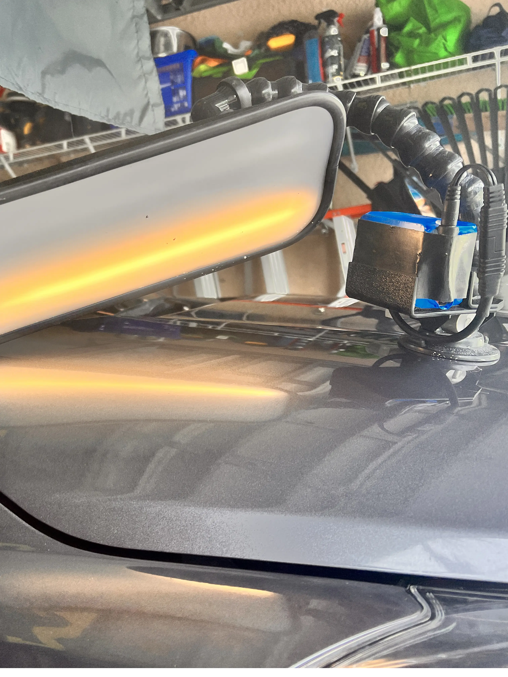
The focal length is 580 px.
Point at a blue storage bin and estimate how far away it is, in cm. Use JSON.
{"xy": [176, 81], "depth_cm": 201.4}
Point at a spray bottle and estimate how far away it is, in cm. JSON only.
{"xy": [332, 45], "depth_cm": 185.3}
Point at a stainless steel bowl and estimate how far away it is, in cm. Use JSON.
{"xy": [170, 40], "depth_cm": 204.6}
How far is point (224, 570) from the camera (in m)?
0.556
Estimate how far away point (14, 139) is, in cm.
209.6
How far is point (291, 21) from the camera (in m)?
1.963
